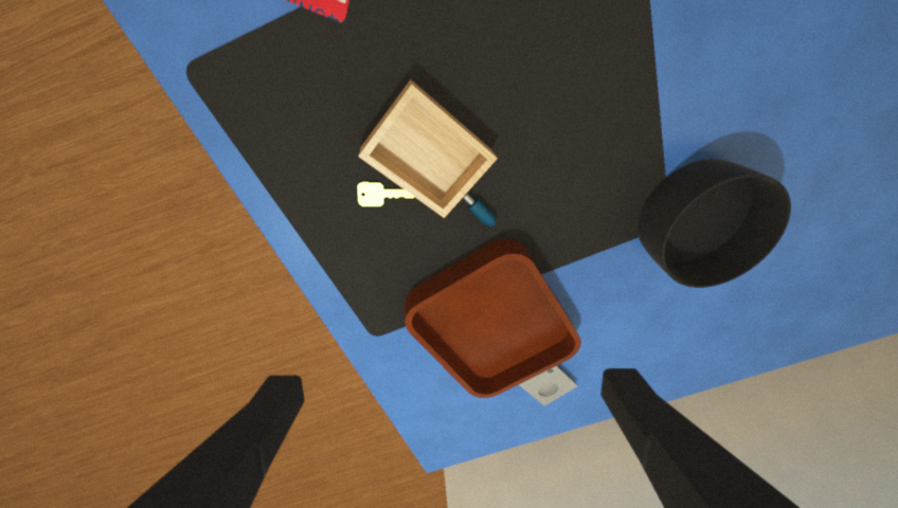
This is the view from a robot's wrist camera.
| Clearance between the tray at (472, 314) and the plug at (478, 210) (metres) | 0.020 m |
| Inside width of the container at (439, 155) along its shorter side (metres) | 0.053 m |
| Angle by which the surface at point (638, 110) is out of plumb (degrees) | 90° |
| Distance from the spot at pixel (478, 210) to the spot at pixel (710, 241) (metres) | 0.240 m |
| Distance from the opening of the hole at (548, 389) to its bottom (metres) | 0.004 m |
